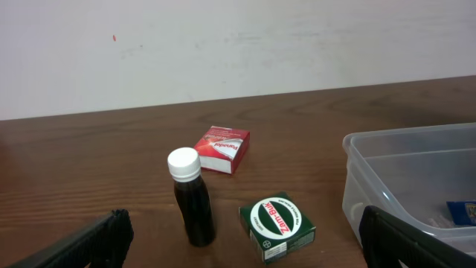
What is the depth value of the red cardboard ActiFast carton near (x=220, y=147)? Report lengths in centimeters.
37.2 cm from the camera.
What is the depth value of the dark green carton near (x=280, y=229)? Report lengths in centimeters.
25.0 cm from the camera.
What is the depth value of the blue pack? Report lengths in centimeters.
26.3 cm from the camera.
The dark green carton near (x=280, y=229) sideways from the fingers: how far? Report lengths in centimeters.
From here, 4.2 cm right.
To center the gripper's aim on the dark green carton near (x=280, y=229), which vertical direction in the camera picture?
Camera frame says down.
Would the tool's pointing direction hit within 5.1 cm of the red cardboard ActiFast carton near (x=220, y=147)?
Nope
Do we move right or left to line up with the blue pack?
Hmm, right.
